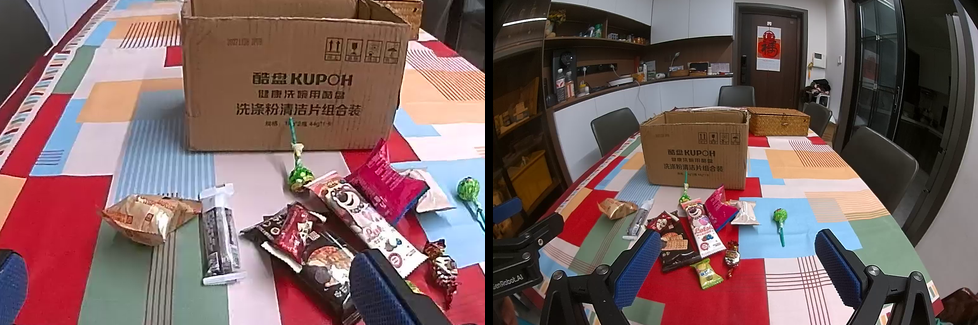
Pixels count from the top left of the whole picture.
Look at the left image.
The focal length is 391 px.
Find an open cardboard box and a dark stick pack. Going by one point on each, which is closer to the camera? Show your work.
Open cardboard box: pixel (295, 77), depth ≈ 36.9 cm
Dark stick pack: pixel (219, 244), depth ≈ 29.8 cm
Comparison: 29.8 < 36.9
Answer: dark stick pack
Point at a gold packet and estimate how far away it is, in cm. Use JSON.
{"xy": [149, 217], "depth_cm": 29.6}
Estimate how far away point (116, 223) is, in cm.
29.5
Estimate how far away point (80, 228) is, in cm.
34.0
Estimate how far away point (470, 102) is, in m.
0.506
